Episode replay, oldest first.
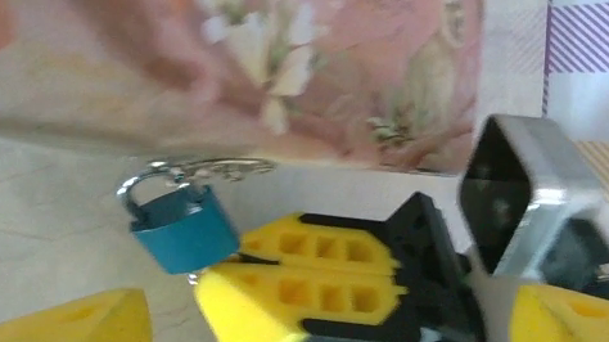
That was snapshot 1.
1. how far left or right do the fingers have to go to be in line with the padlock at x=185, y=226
4.0 centimeters left.
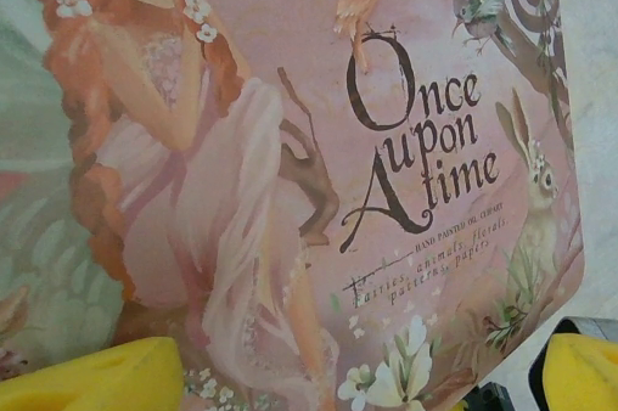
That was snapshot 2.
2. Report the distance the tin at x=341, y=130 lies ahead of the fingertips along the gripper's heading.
4.8 centimeters.
